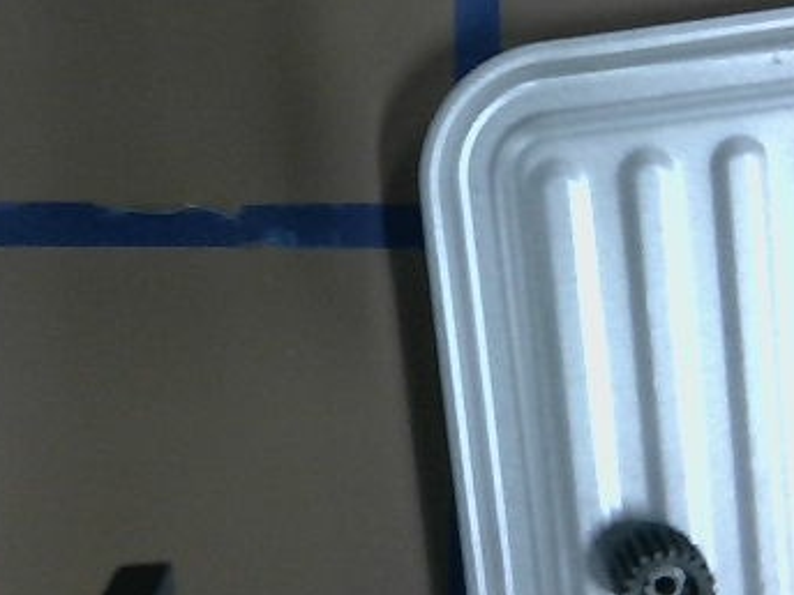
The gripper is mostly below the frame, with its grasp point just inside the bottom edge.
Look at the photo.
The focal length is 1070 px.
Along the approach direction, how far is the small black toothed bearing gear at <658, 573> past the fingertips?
roughly 0.08 meters
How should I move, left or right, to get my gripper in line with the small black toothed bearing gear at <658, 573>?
right
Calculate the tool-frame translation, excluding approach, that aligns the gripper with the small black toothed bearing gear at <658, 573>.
0.04 meters right, 0.03 meters down
